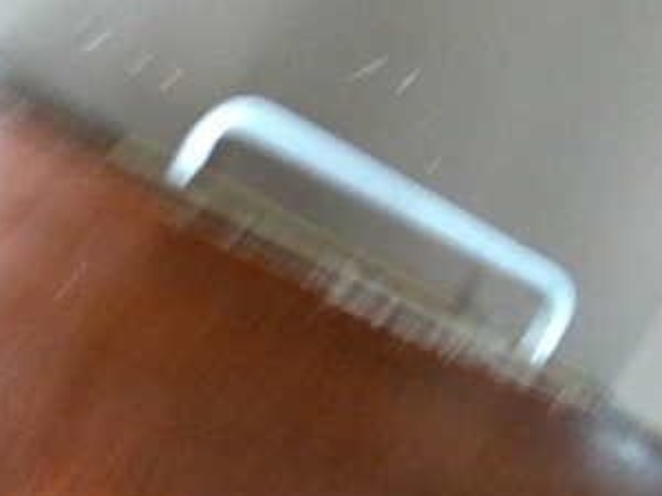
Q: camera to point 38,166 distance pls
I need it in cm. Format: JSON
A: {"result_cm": 22.8}
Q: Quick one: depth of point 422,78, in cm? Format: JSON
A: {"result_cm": 47.5}
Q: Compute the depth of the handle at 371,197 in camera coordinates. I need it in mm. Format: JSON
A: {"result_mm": 479}
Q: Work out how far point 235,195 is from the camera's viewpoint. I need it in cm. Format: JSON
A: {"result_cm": 45.6}
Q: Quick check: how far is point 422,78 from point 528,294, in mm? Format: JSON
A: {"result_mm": 142}
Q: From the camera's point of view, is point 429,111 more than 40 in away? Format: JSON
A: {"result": false}
